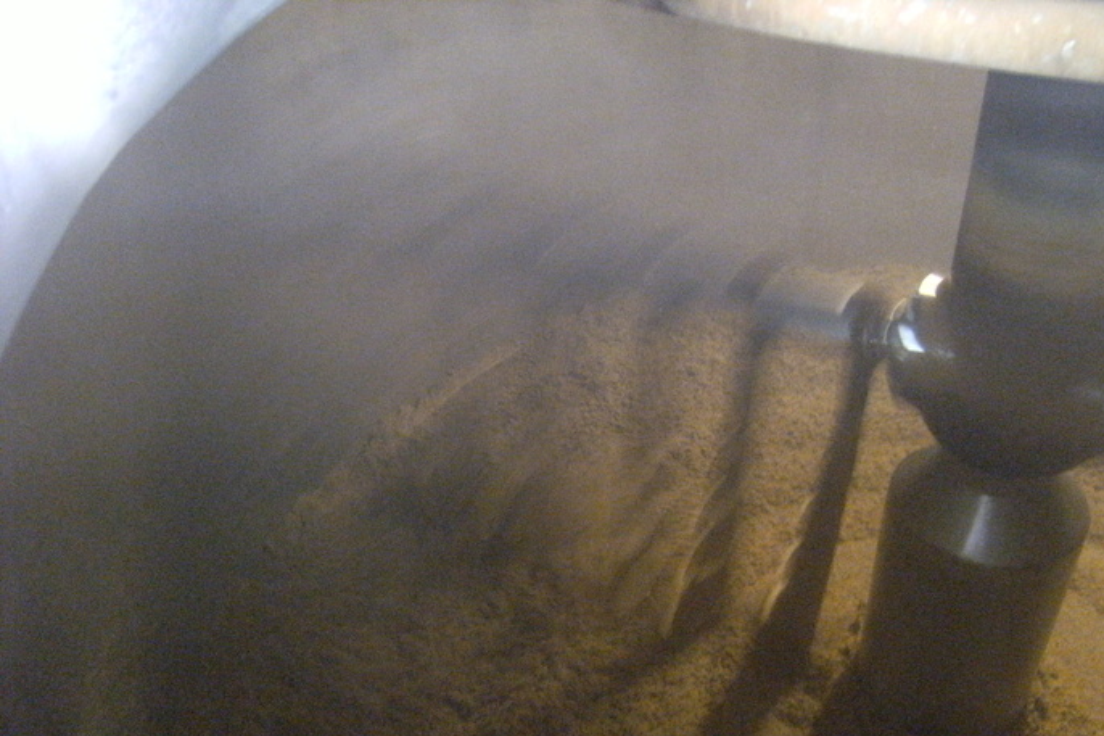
what depth is the cylindrical hub at (968, 593) at
1. 88 cm
2. 167 cm
1. 88 cm

